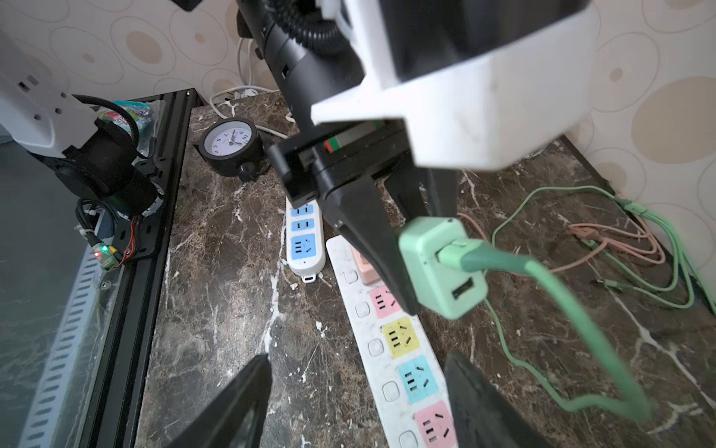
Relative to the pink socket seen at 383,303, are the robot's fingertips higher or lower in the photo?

The robot's fingertips are lower in the photo.

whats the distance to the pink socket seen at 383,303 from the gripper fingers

That's about 21.9 centimetres.

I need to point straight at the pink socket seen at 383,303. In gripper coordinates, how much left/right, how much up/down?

It's 3.1 centimetres to the right and 13.2 centimetres down.

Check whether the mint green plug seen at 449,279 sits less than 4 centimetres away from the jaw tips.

no

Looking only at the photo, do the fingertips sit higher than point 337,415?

Yes.

